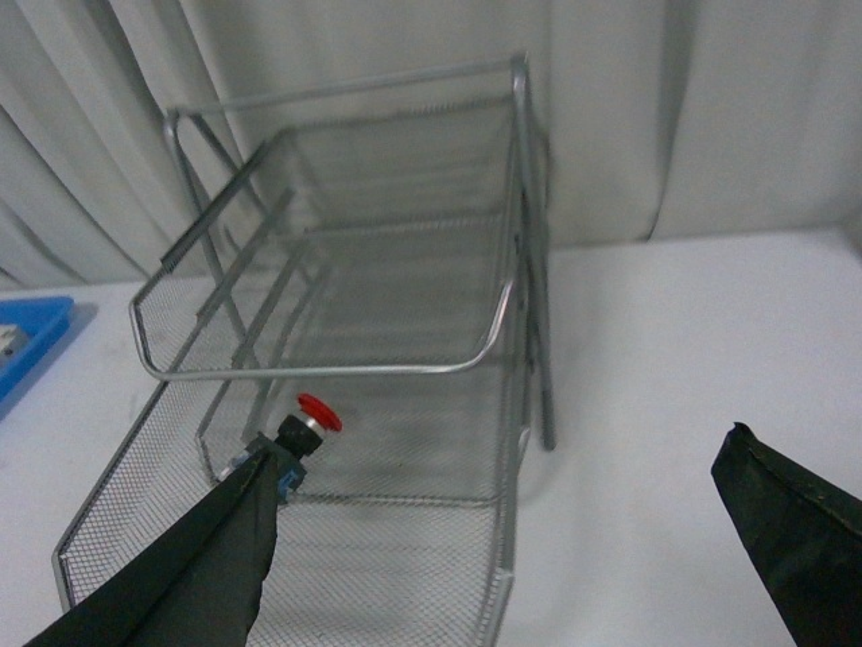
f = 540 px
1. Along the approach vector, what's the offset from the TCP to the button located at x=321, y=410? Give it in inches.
The fingertips would draw level with the button located at x=321, y=410 after a forward move of 7.9 in.
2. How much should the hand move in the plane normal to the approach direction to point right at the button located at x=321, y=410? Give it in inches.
The alignment correction needed for the button located at x=321, y=410 in gripper coordinates is 3.2 in to the left and 5.9 in down.
